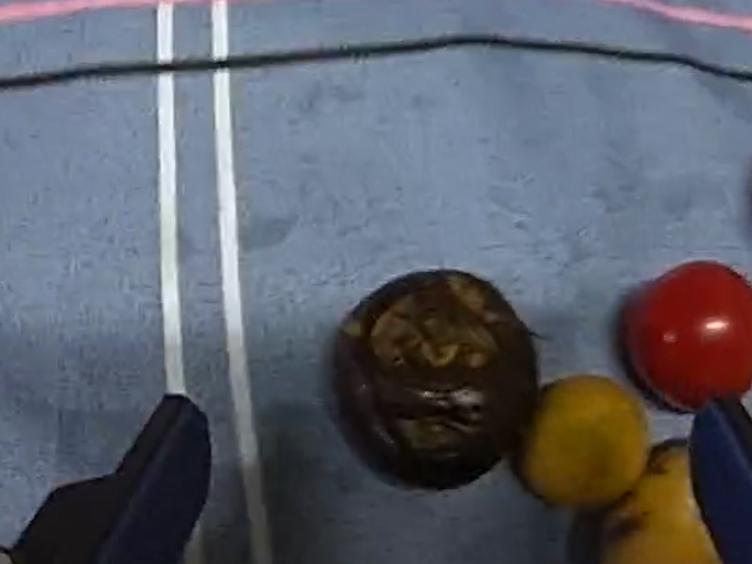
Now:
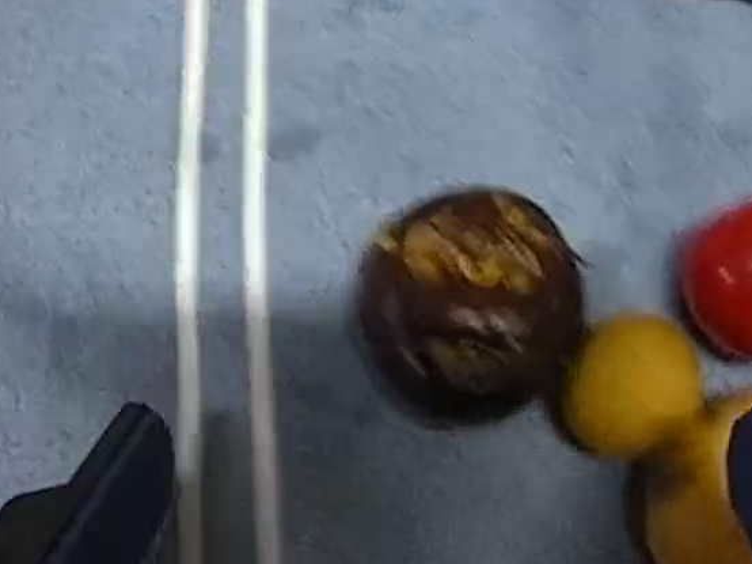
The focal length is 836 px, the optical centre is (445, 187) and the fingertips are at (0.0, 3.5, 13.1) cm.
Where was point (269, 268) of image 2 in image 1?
[249, 354]
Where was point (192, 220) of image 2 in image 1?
[176, 313]
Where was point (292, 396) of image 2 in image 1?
[278, 467]
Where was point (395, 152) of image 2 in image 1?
[359, 239]
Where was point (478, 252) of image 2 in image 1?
[439, 336]
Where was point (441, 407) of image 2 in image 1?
[413, 476]
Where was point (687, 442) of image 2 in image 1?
[638, 491]
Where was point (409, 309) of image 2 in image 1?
[379, 392]
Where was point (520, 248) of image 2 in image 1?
[477, 328]
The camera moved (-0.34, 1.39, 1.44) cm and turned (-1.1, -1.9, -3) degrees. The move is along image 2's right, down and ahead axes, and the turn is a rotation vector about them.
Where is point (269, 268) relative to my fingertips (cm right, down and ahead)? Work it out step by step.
In image 1: (249, 354)
Lens distortion: small
Corrected for the turn = (249, 354) rotated by (1.1, 1.9, 3) degrees = (271, 327)
Disparity in y = 327 - 268 = 59 px
Pixels from centre = 327 - 187 = 140 px
Depth = (focal length * move down - pixels from centre * move ahead) / disparity = (836 * 1.39 - 140 * 1.44) / 59 = (1162.04 - 201.6) / 59 = 960.44 / 59 = 16.3 cm
Right of the camera = (x - centre x) * depth / focal length = (269 - 445) * 16.3 / 836 = -3.4 cm
Down from the camera = (y - centre y) * depth / focal length = (268 - 187) * 16.3 / 836 = 1.6 cm
From the fingertips = (right, down, depth) - fingertips = (-3.4, 1.6, 16.3) - (0.0, 3.5, 13.1) = (-3.4, -1.9, 3.2) cm
Between the fingers? no
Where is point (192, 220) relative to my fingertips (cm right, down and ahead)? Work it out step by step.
In image 1: (176, 313)
Lens distortion: small
Corrected for the turn = (176, 313) rotated by (1.1, 1.9, 3) degrees = (201, 282)
Disparity in y = 282 - 220 = 62 px
Pixels from centre = 282 - 187 = 95 px
Depth = (focal length * move down - pixels from centre * move ahead) / disparity = (836 * 1.39 - 95 * 1.44) / 62 = (1162.04 - 136.8) / 62 = 1025.24 / 62 = 16.5 cm
Right of the camera: about -5.2 cm
Down from the camera: about 0.7 cm
From the fingertips = (right, down, depth) - fingertips = (-5.2, 0.7, 16.5) - (0.0, 3.5, 13.1) = (-5.2, -2.8, 3.4) cm
Between the fingers? no
